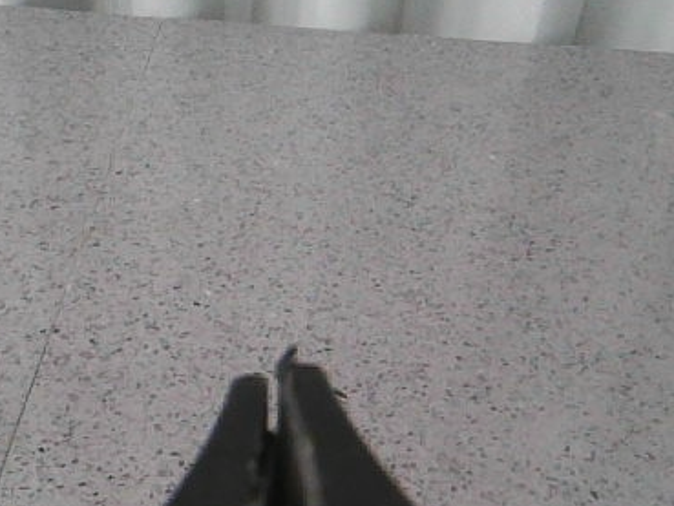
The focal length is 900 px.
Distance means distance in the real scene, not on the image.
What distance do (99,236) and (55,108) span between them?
131mm

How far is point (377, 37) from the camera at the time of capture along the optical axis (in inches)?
25.71

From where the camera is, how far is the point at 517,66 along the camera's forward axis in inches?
25.09

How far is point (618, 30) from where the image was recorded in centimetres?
70.6

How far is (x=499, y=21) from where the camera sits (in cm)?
67.8

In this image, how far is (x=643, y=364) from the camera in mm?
408

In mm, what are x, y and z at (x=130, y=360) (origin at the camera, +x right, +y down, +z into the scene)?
(-86, 45, 371)

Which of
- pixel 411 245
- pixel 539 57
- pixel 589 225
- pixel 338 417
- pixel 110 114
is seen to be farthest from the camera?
pixel 539 57

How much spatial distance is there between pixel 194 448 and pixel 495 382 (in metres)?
0.130

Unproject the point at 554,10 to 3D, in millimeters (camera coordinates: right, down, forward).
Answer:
(160, -180, 673)

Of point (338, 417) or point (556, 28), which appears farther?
point (556, 28)

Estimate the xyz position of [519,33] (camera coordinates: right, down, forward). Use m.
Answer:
(0.136, -0.164, 0.679)

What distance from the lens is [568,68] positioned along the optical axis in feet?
2.110

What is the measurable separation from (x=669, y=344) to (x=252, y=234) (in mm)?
197

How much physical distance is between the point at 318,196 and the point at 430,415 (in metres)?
0.155

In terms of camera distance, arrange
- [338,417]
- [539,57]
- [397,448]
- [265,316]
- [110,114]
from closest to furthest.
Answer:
[338,417], [397,448], [265,316], [110,114], [539,57]

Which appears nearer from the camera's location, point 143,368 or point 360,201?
point 143,368

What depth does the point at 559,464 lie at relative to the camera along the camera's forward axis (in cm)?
35.8

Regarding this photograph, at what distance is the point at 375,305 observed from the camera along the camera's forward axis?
0.417m

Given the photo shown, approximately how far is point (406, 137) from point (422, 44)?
0.447 feet

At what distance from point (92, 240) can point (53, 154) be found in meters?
0.082

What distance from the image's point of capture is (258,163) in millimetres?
502

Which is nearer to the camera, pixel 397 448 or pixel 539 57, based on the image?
pixel 397 448
